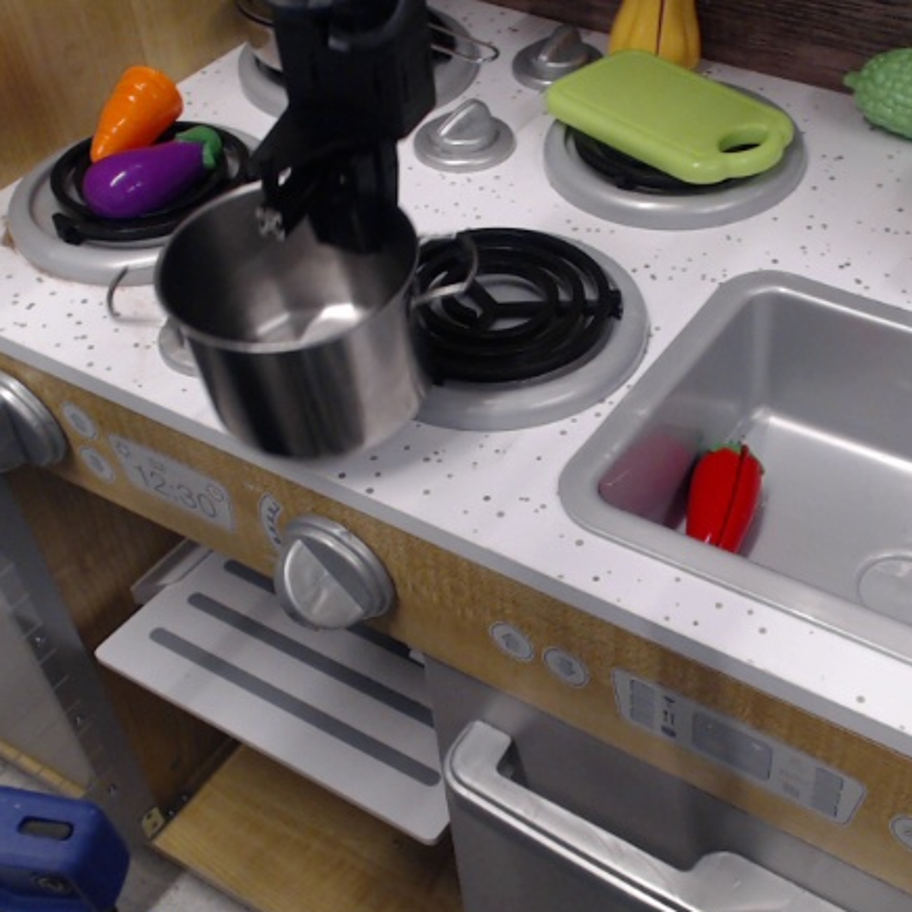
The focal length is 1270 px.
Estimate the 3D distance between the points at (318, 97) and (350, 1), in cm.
4.1
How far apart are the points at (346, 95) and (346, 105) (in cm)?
0.4
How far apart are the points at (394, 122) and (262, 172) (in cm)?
4.9
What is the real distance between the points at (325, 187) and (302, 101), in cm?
3.1
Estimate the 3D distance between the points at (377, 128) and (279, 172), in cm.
3.8
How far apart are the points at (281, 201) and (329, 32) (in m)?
0.06
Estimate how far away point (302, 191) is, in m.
0.45
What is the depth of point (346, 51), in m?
0.43
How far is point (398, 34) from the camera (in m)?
0.42
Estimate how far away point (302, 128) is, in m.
0.45
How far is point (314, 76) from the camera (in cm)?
44.2
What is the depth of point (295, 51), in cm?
43.7
